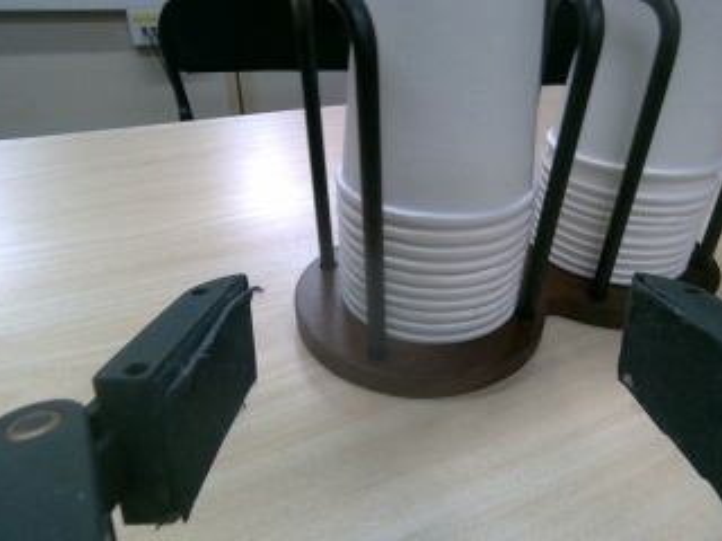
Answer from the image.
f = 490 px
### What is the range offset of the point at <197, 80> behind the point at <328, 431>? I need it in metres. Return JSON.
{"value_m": 1.26}

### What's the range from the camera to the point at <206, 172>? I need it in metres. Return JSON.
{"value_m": 0.37}

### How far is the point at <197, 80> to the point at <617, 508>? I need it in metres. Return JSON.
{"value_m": 1.53}

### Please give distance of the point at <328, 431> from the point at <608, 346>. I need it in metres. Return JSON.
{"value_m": 0.12}

